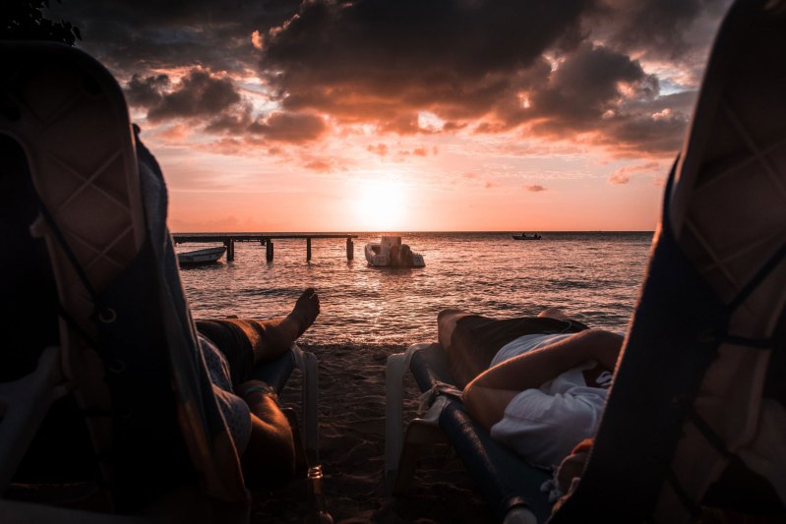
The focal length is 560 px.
The glass bottle at (317,498) sits 1.36 m from the camera.
